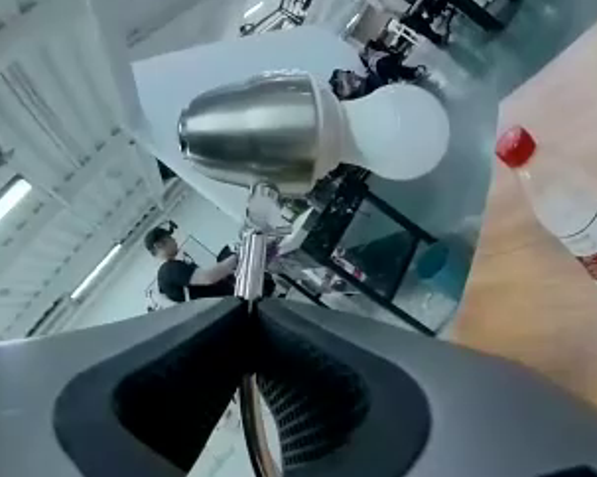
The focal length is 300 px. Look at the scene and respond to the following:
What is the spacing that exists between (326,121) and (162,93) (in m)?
3.468

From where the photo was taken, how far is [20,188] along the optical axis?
5.340 ft

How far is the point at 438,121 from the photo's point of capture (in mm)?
129

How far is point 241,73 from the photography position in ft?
10.894

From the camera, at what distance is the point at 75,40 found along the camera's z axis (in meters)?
1.463

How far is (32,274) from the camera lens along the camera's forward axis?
3197 mm

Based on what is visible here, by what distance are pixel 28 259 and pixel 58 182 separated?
1270 millimetres

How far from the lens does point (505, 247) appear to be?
46.7cm

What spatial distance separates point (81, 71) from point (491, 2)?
13.353 feet

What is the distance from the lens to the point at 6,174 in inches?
68.09

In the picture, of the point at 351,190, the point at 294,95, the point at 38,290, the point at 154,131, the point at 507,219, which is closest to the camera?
the point at 294,95

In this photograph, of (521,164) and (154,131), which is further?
(154,131)

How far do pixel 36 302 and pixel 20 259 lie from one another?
64.32 inches

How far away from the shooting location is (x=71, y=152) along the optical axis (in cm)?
236.7

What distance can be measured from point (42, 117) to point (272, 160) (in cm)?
270.7

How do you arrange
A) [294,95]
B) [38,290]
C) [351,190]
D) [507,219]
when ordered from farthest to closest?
[38,290], [351,190], [507,219], [294,95]

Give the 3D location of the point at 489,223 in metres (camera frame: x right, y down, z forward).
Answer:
(0.364, -0.014, 0.536)

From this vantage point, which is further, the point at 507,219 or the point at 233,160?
the point at 507,219

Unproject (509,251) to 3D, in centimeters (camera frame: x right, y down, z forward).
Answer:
(34.3, 3.5, 45.5)

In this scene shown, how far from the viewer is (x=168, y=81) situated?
2883 mm

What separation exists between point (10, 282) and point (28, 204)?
4.538ft

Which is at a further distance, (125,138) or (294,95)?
(125,138)

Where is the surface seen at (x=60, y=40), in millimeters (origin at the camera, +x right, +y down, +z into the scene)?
(-1634, -1279, 1344)
